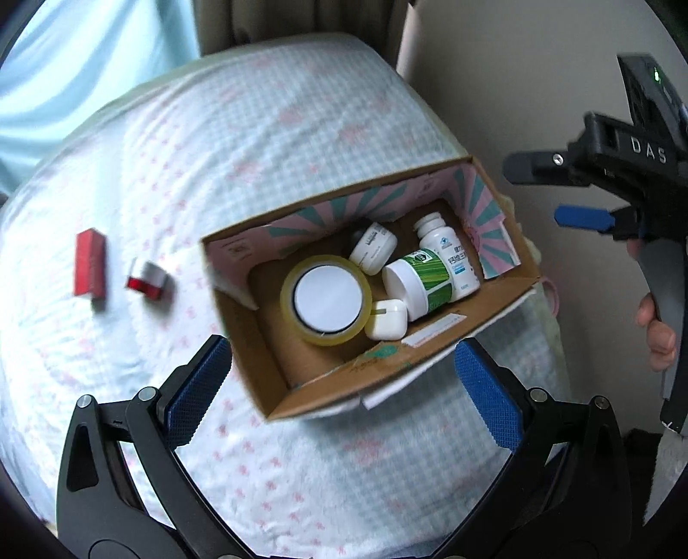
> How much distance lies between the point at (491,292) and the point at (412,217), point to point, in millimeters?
~140 mm
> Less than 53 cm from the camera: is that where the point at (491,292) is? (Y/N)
Y
